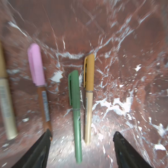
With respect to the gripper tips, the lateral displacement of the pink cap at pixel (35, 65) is 3 in to the left.
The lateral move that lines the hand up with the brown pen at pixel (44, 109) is 2 in to the left.
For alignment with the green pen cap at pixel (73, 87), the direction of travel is left.
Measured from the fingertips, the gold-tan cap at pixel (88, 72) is 4 in away.
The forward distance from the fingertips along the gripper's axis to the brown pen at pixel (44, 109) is 2 in.
